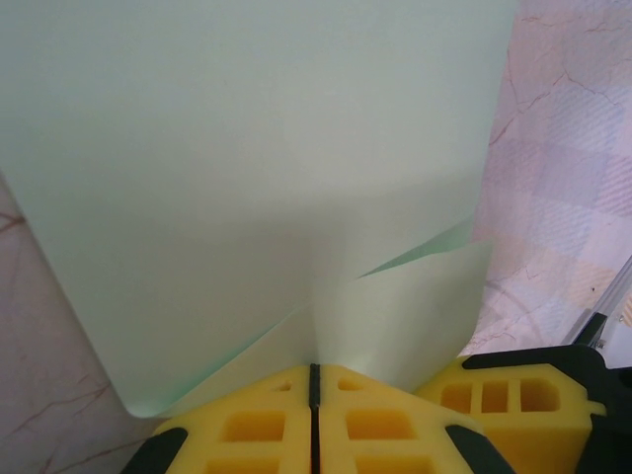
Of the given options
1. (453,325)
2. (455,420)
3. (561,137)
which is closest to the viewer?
(455,420)

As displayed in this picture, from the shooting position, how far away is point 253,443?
58mm

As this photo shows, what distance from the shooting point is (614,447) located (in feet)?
0.309

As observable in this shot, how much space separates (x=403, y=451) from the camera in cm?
5.6

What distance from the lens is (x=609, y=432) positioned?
9.3 cm

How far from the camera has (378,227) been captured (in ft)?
0.305

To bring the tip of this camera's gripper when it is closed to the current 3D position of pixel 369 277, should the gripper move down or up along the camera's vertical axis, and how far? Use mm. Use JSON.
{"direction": "up", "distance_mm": 25}

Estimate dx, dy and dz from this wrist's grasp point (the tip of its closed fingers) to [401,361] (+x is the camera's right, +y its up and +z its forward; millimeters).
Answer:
(27, -3, 26)

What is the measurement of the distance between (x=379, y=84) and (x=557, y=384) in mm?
95

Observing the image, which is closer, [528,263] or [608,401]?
[608,401]

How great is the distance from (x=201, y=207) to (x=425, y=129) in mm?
59

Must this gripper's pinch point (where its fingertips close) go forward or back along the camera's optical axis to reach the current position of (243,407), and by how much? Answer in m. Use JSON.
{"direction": "back", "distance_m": 0.024}

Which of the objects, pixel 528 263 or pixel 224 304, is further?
pixel 528 263

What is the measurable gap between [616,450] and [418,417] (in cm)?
6.8

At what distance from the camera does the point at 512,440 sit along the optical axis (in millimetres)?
104

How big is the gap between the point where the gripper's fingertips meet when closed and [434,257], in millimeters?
53

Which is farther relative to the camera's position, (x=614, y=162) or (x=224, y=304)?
(x=614, y=162)

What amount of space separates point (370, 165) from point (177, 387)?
0.058m

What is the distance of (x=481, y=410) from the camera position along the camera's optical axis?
0.112 metres

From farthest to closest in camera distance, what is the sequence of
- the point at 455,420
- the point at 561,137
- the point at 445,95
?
the point at 561,137, the point at 445,95, the point at 455,420

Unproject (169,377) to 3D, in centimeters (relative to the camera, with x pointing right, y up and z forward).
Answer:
(-2.4, -2.4, 6.6)

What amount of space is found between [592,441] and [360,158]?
9.1 cm

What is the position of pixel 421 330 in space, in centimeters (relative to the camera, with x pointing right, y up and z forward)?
(3.5, -2.9, 12.2)

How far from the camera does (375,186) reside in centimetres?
8.7

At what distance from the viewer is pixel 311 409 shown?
0.224ft

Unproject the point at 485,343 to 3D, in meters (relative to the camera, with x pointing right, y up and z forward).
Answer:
(0.082, -0.049, 0.181)
